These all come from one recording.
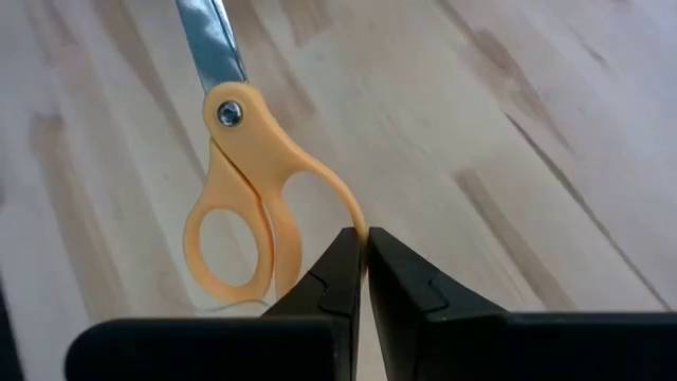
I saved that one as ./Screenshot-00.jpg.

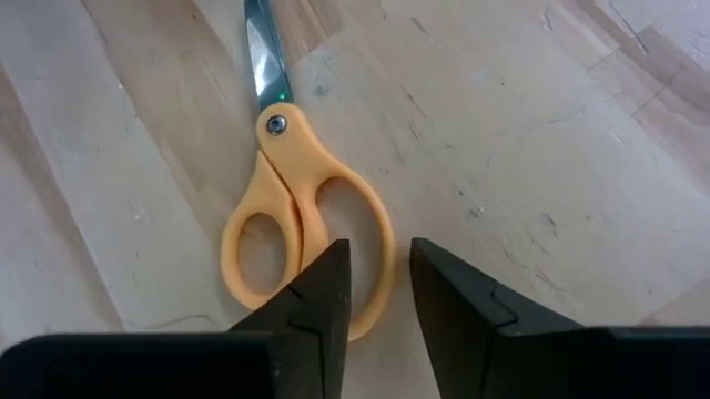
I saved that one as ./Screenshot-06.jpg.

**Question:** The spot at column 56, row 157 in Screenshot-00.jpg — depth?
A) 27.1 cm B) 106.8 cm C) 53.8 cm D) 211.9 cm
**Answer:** A

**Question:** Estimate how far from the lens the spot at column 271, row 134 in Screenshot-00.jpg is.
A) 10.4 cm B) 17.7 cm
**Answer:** A

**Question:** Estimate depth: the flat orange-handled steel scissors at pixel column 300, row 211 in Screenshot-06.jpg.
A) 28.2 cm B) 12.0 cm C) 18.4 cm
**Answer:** B

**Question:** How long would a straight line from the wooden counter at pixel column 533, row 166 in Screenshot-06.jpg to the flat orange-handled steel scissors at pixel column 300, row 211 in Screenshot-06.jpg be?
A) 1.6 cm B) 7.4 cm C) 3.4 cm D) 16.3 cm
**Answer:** B

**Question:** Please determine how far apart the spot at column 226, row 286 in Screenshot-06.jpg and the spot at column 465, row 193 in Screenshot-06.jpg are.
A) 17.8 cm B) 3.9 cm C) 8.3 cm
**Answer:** C

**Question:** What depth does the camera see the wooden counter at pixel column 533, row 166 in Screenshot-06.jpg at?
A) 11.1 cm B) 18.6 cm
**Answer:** A

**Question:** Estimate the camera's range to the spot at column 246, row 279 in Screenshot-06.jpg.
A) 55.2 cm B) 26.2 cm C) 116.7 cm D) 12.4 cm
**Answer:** D

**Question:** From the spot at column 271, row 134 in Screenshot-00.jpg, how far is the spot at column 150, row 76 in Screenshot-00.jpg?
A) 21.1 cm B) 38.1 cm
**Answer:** A

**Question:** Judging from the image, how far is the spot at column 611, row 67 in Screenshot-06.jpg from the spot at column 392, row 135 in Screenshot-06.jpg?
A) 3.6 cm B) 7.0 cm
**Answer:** B

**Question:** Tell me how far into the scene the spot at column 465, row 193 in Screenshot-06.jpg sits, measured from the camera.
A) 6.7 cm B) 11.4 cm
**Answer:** B

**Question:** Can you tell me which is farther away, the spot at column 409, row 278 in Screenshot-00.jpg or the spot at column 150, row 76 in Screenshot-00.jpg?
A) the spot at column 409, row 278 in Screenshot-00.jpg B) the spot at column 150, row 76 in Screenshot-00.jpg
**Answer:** B

